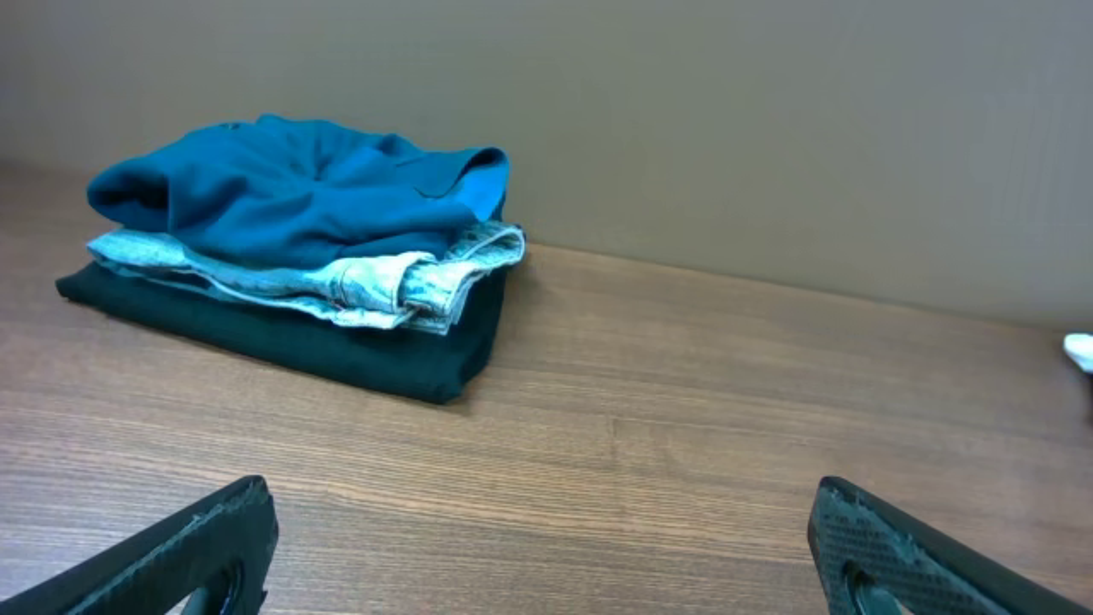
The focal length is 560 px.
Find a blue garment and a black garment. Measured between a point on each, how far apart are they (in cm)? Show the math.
Blue garment: pixel (279, 193), depth ≈ 37.9 cm
Black garment: pixel (400, 361), depth ≈ 36.9 cm
Gap in the image plane ≈ 14.3 cm
Depth gap = 37.9 - 36.9 = 1.0 cm
Distance = sqrt(gap in the image plane^2 + depth gap^2) = sqrt(14.3^2 + 1.0^2) = 14.3 cm
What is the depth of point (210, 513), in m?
0.078
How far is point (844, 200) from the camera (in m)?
0.600
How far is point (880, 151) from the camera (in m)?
0.570
